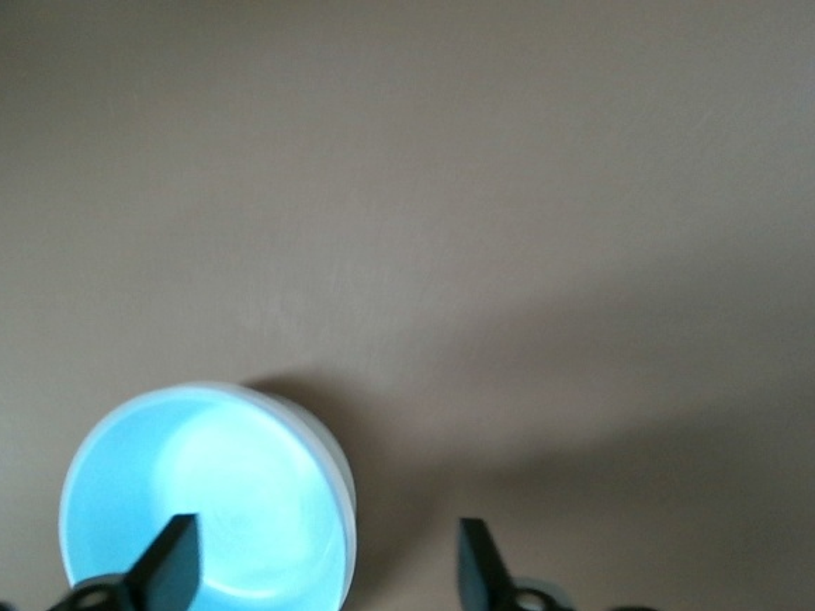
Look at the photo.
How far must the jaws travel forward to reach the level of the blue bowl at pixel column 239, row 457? roughly 3.6 in
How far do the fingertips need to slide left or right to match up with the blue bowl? left 1.9 in
